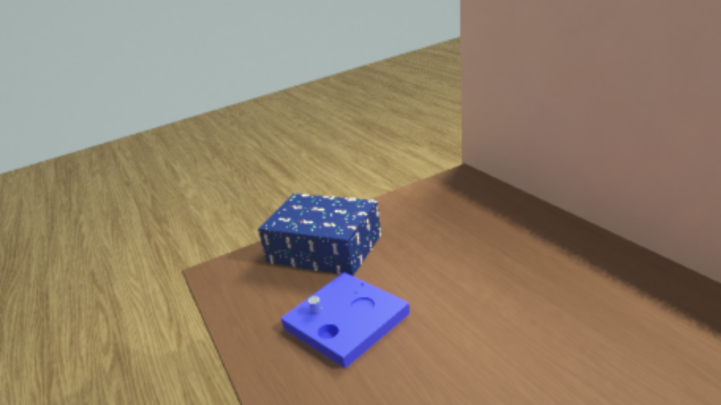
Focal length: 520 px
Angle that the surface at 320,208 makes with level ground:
0°
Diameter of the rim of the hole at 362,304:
0.045 metres
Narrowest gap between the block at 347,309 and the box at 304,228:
0.022 metres
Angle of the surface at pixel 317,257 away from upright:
0°
